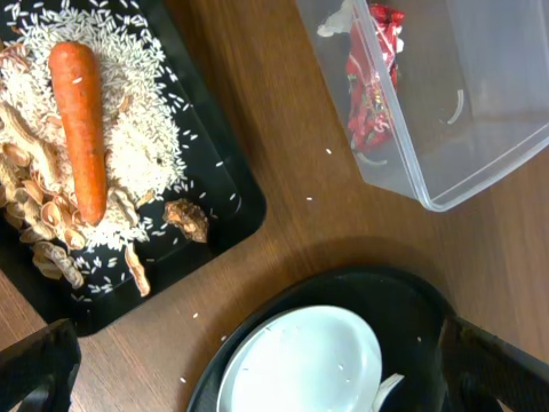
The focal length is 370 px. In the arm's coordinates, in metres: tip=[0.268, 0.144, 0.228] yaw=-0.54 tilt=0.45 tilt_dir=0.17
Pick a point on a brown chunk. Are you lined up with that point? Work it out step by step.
Brown chunk: pixel (185, 216)
Where the gripper would land: (164, 202)
Gap right in the image: about 0.016 m
Gap up in the image: about -0.010 m
Image right, in the arm's axes = (cos(yaw), sin(yaw)) = (cos(-0.54), sin(-0.54)) = (0.858, -0.514)
Image up, in the arm's axes = (-sin(yaw), cos(yaw)) = (0.514, 0.858)
Move = gap right * image right + gap up * image up = 0.016 * (0.858, -0.514) + (-0.010) * (0.514, 0.858) = (0.009, -0.017) m
Target = tip + move = (0.268, 0.144) + (0.009, -0.017) = (0.277, 0.127) m
Length of the move = sqrt(0.009^2 + (-0.017)^2) = 0.019 m
Lined up (within 0.02 m)? 0.019 < 0.02, so yes
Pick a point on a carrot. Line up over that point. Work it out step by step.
Carrot: pixel (73, 62)
Where the gripper would land: (164, 202)
Gap right in the image: about -0.059 m
Gap up in the image: about 0.103 m
Image right, in the arm's axes = (cos(yaw), sin(yaw)) = (cos(-0.54), sin(-0.54)) = (0.858, -0.514)
Image up, in the arm's axes = (-sin(yaw), cos(yaw)) = (0.514, 0.858)
Move = gap right * image right + gap up * image up = -0.059 * (0.858, -0.514) + 0.103 * (0.514, 0.858) = (0.002, 0.119) m
Target = tip + move = (0.268, 0.144) + (0.002, 0.119) = (0.270, 0.263) m
Length of the move = sqrt(0.002^2 + 0.119^2) = 0.119 m
Lined up to begin with (within 0.02 m)? 0.119 >= 0.02, so no
